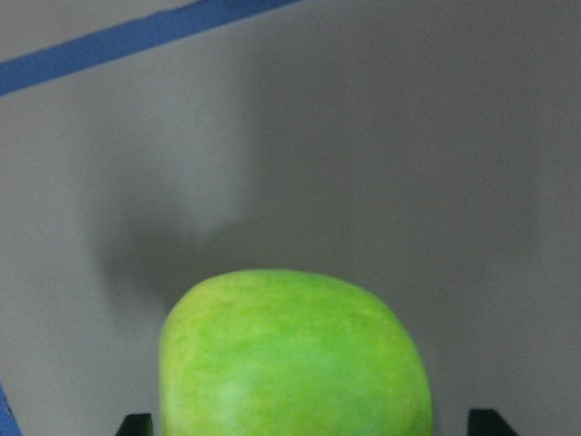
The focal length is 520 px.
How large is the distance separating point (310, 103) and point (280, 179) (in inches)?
1.03

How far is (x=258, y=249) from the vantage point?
0.177 metres

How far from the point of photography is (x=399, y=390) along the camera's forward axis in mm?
138

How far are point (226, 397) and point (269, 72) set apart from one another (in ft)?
0.327

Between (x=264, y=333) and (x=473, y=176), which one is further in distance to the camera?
(x=473, y=176)

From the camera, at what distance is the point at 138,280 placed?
0.585ft

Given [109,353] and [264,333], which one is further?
[109,353]

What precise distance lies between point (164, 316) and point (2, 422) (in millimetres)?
77

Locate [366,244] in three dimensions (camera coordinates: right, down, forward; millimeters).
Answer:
(26, 9, 177)

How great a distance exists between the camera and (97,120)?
0.552 ft

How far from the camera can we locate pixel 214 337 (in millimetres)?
137

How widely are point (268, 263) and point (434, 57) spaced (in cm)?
8.5

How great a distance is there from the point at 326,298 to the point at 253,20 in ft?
0.291

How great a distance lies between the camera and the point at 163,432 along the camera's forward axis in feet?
0.457

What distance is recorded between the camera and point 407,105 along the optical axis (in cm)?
16.8

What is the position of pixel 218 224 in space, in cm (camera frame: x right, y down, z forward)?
(-2.5, 0.2, 17.5)

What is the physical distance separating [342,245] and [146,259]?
6.8 cm

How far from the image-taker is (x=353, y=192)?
17.4 centimetres

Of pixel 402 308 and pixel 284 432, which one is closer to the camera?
pixel 284 432

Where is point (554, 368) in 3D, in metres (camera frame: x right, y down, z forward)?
(0.094, 0.054, 0.185)

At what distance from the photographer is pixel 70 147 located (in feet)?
0.557
